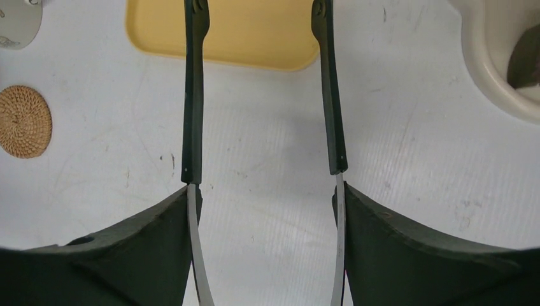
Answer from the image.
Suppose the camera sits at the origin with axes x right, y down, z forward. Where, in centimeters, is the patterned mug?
(-29.9, -16.4, 33.0)
